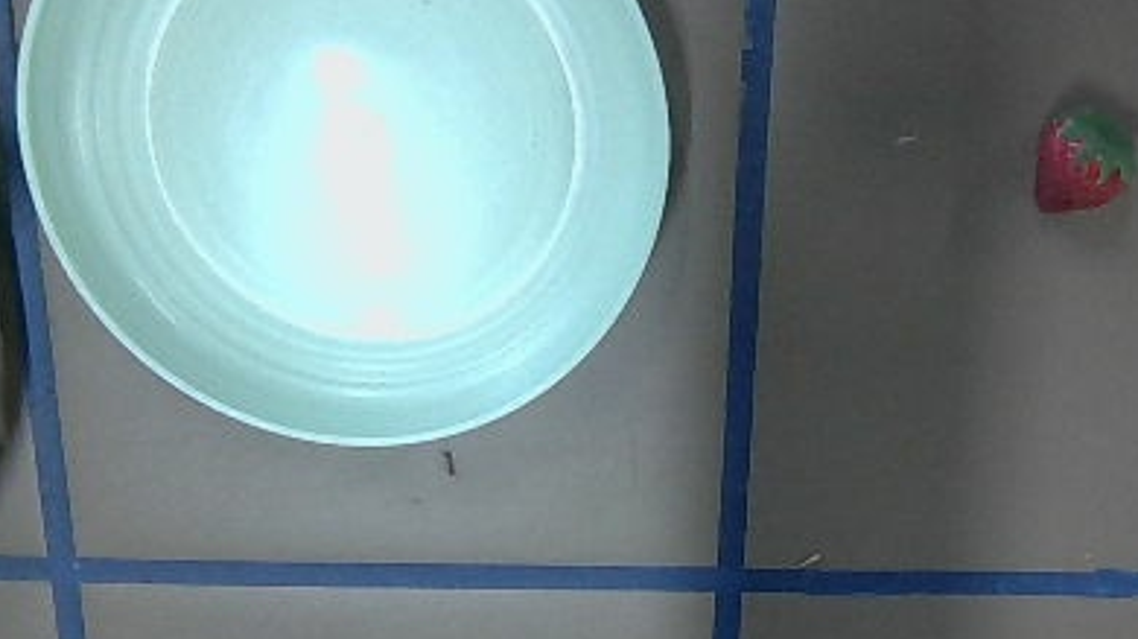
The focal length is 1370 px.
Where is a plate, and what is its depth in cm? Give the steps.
Pixel: (345, 88)
Edges: (18, 119), (666, 119)
Size in pixels = 666 − 18 = 648 px
Physical size ≈ 19.5 cm
Depth = focal length × physical size / size in pixels = 1370 × 19.5 / 648 = 41.2 cm
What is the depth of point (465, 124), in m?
0.44
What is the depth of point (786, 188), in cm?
45.4
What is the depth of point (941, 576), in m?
0.50
